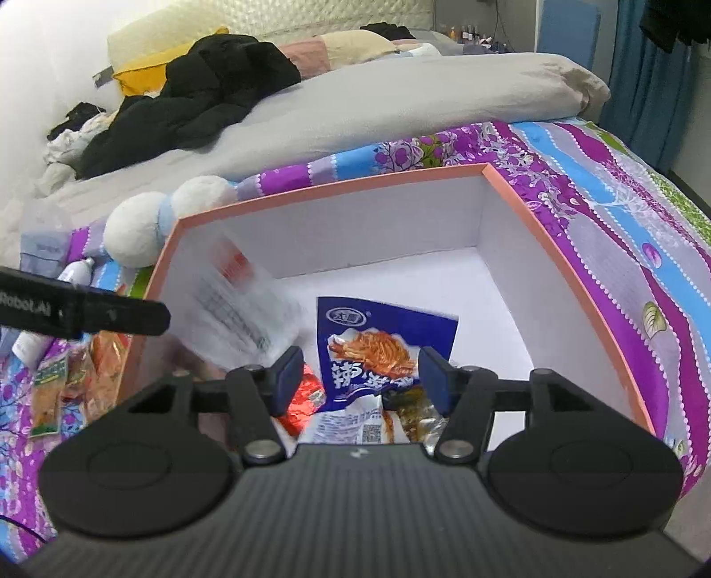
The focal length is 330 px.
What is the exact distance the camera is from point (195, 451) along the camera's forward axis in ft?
0.166

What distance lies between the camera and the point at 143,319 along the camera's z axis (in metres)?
0.134

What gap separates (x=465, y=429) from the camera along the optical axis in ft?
0.204

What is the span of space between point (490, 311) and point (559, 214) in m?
0.194

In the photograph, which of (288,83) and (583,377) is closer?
(583,377)

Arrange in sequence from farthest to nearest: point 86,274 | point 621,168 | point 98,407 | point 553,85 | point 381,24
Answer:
1. point 381,24
2. point 553,85
3. point 621,168
4. point 86,274
5. point 98,407

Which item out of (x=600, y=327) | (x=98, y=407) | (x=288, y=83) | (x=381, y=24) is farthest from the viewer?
(x=381, y=24)

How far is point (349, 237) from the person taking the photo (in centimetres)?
35.6

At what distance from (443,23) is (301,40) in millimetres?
1108

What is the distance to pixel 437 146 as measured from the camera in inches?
19.58

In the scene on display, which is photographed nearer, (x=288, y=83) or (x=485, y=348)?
(x=485, y=348)

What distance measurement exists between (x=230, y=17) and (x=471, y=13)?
1.363 m

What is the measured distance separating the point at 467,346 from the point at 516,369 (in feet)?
0.177

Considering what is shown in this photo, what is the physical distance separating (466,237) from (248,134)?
0.473m

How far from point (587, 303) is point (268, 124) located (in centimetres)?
63.8

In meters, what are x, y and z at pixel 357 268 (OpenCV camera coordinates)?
(-0.005, -0.008, 0.388)

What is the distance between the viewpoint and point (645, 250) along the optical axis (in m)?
0.345

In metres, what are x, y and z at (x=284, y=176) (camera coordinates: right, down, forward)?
(-0.114, -0.146, 0.464)

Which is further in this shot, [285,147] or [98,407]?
[285,147]

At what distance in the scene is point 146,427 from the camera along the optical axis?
0.178ft

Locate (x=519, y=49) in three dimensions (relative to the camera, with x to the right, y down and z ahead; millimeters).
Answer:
(879, -1257, 1362)

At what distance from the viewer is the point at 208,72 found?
0.662 meters

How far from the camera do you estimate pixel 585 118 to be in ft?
2.300
